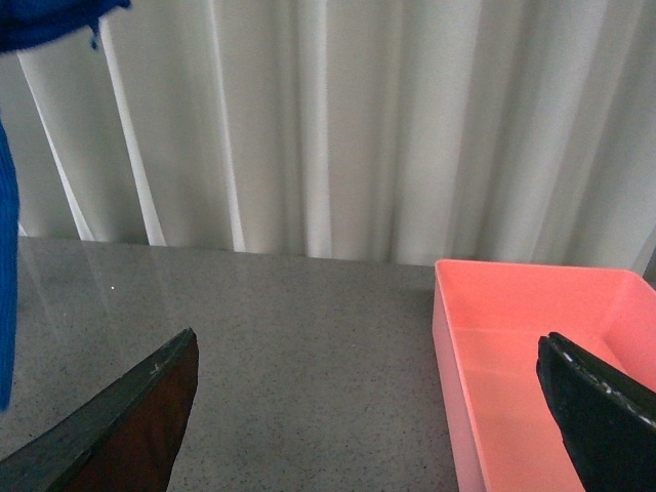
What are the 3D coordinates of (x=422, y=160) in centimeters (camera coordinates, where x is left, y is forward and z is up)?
(-14.3, 62.0, 13.8)

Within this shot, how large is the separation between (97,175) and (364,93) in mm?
495

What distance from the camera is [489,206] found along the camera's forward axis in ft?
2.217

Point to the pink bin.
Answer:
(533, 359)

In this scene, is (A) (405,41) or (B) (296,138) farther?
(B) (296,138)

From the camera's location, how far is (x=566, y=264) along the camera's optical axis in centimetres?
71.2

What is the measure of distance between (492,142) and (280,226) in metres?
0.380

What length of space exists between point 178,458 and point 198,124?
50.6cm

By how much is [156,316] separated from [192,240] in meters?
0.227

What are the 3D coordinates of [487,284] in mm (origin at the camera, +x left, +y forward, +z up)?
(-202, 518, -42)

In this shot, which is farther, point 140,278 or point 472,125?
point 140,278

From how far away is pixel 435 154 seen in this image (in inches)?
23.72

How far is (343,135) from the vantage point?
61.2 centimetres

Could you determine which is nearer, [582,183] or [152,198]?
[582,183]

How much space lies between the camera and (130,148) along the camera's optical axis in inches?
25.76

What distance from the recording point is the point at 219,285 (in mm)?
652

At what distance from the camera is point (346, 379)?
0.477 m

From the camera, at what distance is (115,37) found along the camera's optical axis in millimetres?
561
